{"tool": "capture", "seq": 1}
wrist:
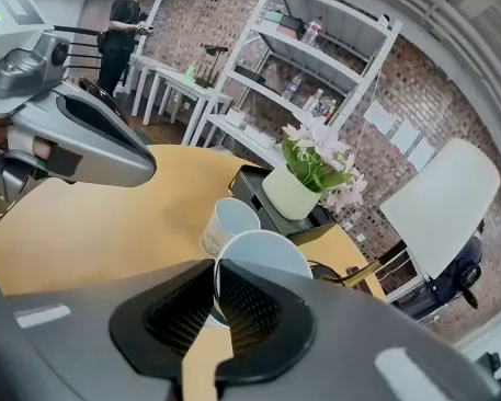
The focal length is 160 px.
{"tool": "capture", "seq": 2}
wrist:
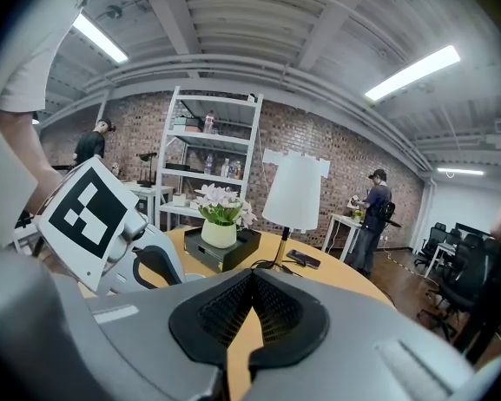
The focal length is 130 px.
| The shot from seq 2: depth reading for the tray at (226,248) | 16.4 inches |
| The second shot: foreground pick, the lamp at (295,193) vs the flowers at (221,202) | The lamp |
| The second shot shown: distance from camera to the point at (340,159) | 77.5 inches |
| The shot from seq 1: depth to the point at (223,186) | 16.7 inches |
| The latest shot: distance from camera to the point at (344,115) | 72.2 inches |
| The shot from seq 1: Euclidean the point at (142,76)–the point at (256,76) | 55.3 inches |
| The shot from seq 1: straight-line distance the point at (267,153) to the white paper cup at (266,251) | 48.5 inches |
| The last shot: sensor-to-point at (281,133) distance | 72.6 inches |
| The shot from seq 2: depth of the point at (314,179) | 11.2 inches |
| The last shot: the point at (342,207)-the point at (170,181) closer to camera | The point at (170,181) |
